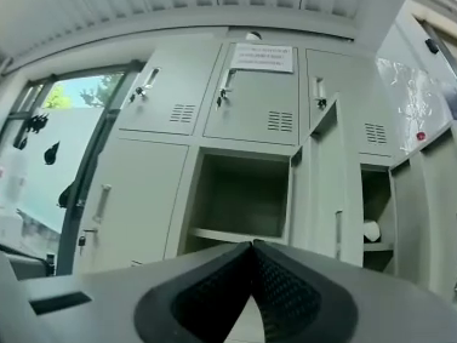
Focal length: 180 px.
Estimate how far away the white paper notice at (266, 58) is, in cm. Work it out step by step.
Actual span ≈ 21.2 cm
Edges: (233, 56), (293, 60)
Span in pixels = √((293 − 233)² + (60 − 56)²) = 60 px
Distance = focal length × actual span / span in pixels = 180 × 21.2 / 60 = 63.6 cm
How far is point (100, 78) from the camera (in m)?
1.70
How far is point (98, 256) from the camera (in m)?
0.36
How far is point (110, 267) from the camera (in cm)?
34.8
